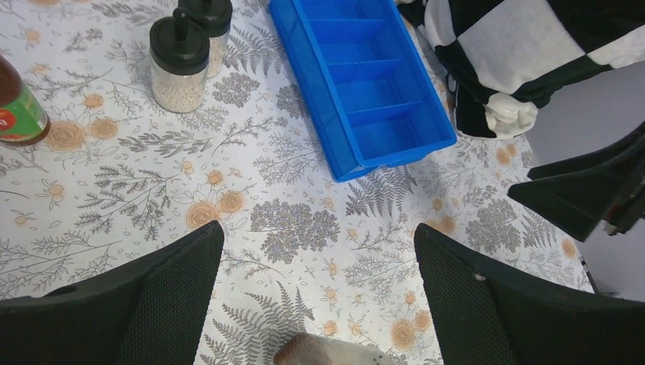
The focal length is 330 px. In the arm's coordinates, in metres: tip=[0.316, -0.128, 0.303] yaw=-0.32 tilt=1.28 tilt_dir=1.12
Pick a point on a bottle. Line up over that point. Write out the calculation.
Bottle: at (23, 115)
Going straight down, the gripper lands at: (225, 282)
Gap right in the image ≈ -0.219 m
Gap up in the image ≈ 0.143 m
Image right, in the arm's axes = (cos(yaw), sin(yaw)) = (cos(-0.32), sin(-0.32)) = (0.949, -0.315)
Image up, in the arm's axes = (-sin(yaw), cos(yaw)) = (0.315, 0.949)
Move = gap right × image right + gap up × image up = -0.219 × (0.949, -0.315) + 0.143 × (0.315, 0.949) = (-0.163, 0.205) m
Target = tip + move = (0.316, -0.128) + (-0.163, 0.205) = (0.153, 0.077) m
Length of the move = √((-0.163)² + 0.205²) = 0.262 m
Lined up before moving (within 0.02 m)? 0.262 ≥ 0.02, so no
